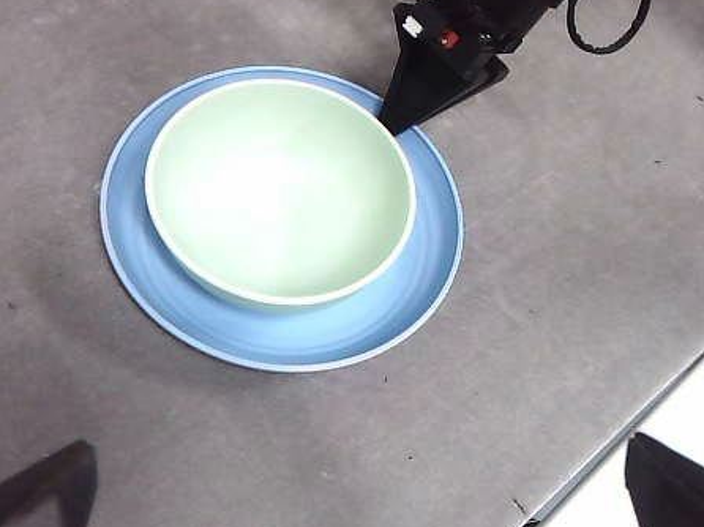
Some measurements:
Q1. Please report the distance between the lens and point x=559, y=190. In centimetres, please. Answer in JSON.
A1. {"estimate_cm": 46.9}

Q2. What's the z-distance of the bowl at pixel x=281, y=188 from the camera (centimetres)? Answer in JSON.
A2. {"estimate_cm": 42.8}

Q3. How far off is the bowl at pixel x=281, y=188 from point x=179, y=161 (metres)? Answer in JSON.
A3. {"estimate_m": 0.062}

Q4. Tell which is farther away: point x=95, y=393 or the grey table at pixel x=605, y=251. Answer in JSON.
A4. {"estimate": "grey table at pixel x=605, y=251"}

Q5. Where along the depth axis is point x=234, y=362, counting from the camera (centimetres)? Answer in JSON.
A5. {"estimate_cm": 36.4}

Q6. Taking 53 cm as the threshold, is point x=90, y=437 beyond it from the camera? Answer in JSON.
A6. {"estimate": false}

